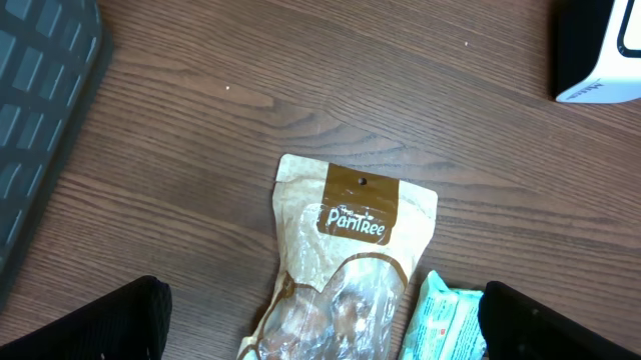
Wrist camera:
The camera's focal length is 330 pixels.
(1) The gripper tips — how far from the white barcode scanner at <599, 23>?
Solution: 13.5 inches
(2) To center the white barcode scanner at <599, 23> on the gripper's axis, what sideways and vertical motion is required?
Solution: 9.4 inches right, 2.8 inches up
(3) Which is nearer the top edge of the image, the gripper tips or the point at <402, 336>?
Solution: the gripper tips
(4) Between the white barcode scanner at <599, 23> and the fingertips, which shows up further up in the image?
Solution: the white barcode scanner at <599, 23>
